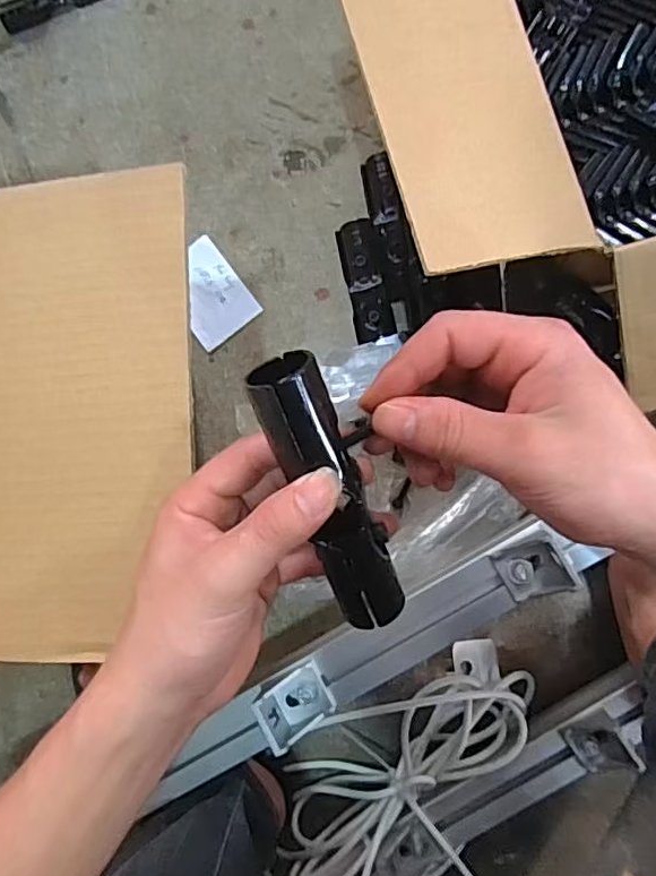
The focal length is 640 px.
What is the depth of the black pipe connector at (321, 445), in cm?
27.8
